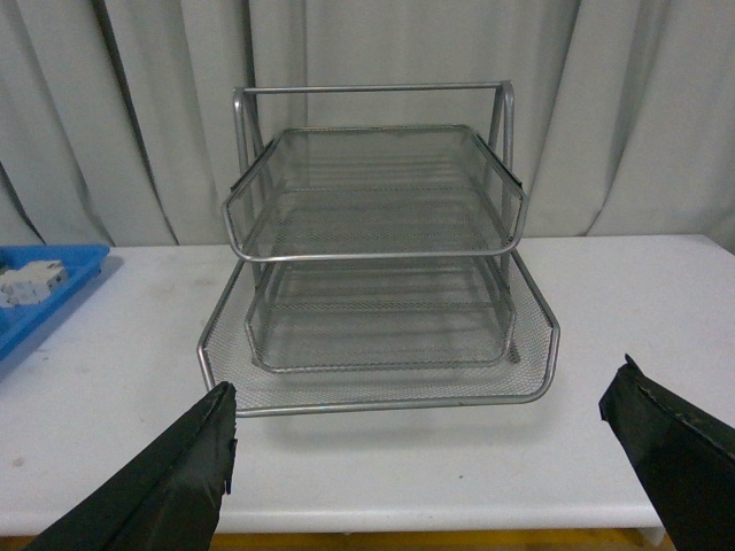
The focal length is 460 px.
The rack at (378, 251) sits 38.8 centimetres from the camera.
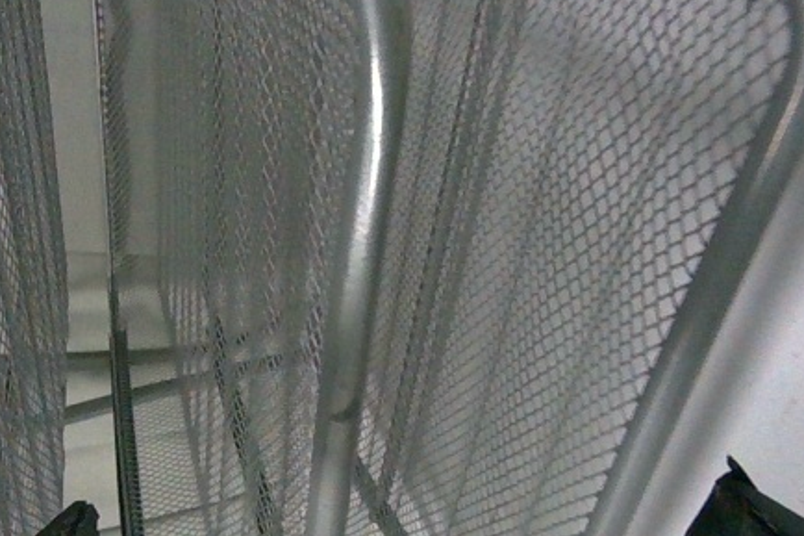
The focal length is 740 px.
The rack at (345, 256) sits 8.6 centimetres from the camera.
